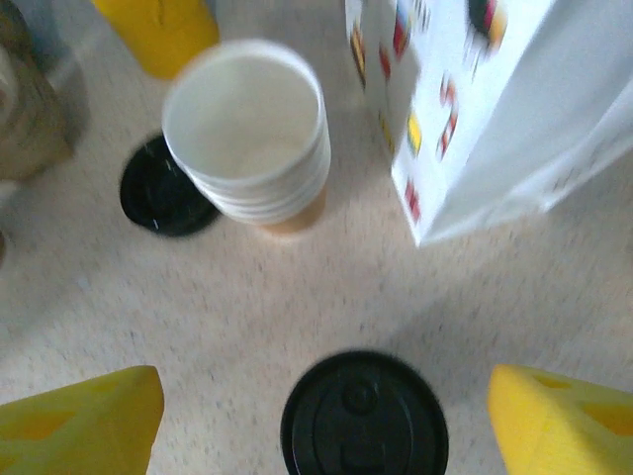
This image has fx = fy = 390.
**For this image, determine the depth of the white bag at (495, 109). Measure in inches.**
5.4 in

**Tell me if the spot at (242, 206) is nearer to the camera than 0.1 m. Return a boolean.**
False

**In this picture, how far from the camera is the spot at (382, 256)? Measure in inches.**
12.6 in

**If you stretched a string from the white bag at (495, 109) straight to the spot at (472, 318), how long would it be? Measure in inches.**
8.0 in

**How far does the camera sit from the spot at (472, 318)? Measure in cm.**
29.9 cm

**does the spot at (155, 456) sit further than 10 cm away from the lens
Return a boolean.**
True

